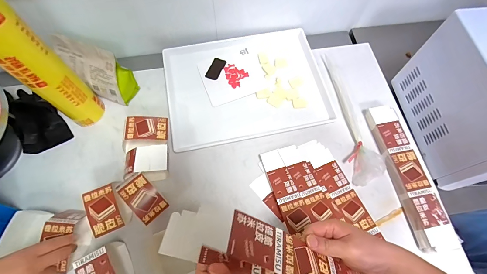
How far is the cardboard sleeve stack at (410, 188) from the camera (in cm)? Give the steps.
Edges: (376, 106), (441, 250)
Physical span ≈ 37.5 cm
Apparent span = √((441 − 376)² + (250 − 106)²) = 158 px
Focal length ≈ 260 px
Distance = focal length × physical span / apparent span = 260 × 37.5 / 158 = 61.7 cm
